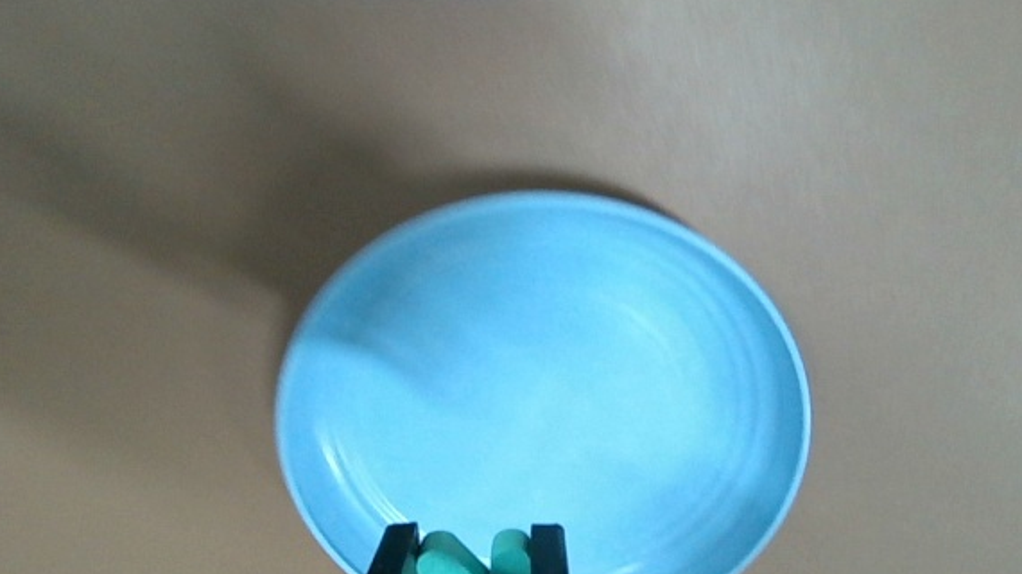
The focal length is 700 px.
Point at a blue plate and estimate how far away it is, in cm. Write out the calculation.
Location: (549, 357)
Endpoints: (285, 357), (808, 438)
Size in the image = √((808 − 285)² + (438 − 357)²) = 529 px
Physical size ≈ 18.8 cm
Distance from the camera = focal length × physical size / size in the image = 700 × 18.8 / 529 = 24.9 cm
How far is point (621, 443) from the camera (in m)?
0.274
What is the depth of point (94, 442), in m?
0.282
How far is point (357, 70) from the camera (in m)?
0.225
